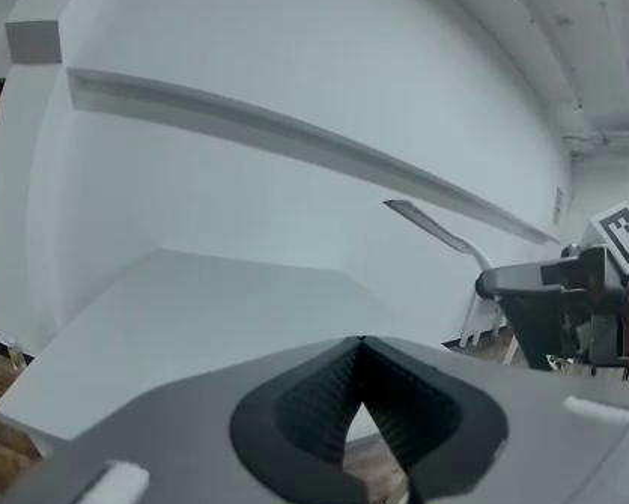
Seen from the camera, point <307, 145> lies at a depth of one hundred fourteen centimetres.
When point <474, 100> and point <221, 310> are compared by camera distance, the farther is point <474, 100>.
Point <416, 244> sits one hundred fifty-three centimetres from the camera.
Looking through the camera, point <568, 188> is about two hundred twenty-nine centimetres away.
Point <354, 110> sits one hundred five centimetres from the camera.
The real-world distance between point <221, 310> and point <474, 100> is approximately two hundred seventeen centimetres.
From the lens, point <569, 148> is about two hundred thirteen centimetres away.
